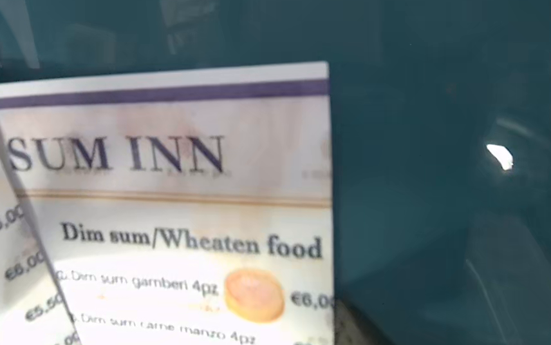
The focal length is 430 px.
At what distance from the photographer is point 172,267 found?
0.104 metres

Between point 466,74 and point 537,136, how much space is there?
0.016 meters

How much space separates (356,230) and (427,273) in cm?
1.5

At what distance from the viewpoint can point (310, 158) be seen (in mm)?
90

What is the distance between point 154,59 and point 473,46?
55 mm

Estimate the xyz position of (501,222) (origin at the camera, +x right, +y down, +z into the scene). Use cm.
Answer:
(3.9, 0.7, 9.5)

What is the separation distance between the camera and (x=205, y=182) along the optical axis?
9.4 cm

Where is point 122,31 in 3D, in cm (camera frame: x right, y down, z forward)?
(-3.0, -2.6, 7.9)

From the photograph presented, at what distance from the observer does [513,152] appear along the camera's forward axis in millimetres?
88

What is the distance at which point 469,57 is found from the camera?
0.080 meters

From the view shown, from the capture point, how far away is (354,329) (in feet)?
0.326

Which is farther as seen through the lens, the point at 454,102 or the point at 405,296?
the point at 405,296

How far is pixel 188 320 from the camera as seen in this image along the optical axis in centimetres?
11.1

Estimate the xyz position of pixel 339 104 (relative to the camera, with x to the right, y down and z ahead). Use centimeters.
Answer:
(1.1, -1.2, 8.5)

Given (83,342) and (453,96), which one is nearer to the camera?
(453,96)

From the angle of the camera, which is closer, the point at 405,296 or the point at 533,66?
the point at 533,66

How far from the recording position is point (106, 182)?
9.5 centimetres

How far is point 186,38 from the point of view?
0.079m

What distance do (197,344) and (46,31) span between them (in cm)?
7.9

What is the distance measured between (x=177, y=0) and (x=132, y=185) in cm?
4.1

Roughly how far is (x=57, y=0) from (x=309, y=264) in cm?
7.3
